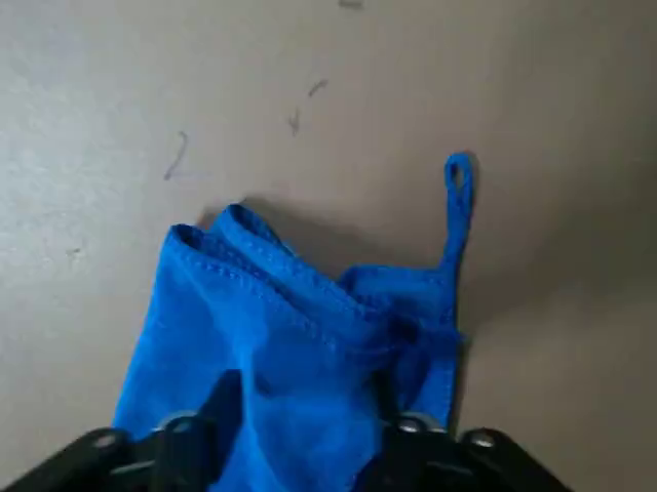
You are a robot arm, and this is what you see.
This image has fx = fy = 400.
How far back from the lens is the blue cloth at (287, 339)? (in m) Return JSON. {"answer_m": 0.142}
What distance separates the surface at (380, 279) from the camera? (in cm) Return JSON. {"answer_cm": 16.0}
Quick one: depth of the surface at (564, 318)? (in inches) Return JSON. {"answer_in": 6.8}
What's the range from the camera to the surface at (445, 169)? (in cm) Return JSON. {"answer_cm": 14.8}
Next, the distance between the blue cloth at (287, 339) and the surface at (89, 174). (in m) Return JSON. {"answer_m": 0.099}
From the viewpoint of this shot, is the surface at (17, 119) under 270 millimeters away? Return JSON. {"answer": true}
